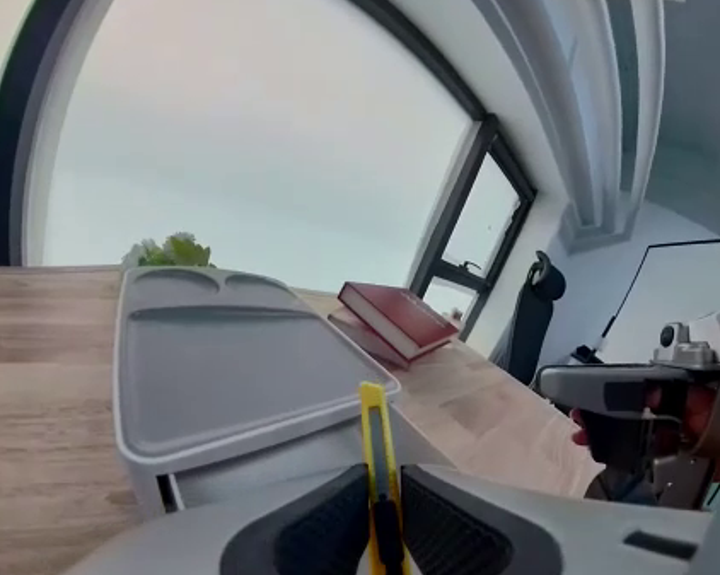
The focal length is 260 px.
estimated depth of the point at (516, 180): 5.2 feet.
the yellow knife seen at (376, 453) depth estimate: 0.3 feet.
closest between the point at (386, 260) and the point at (350, 314): The point at (350, 314).
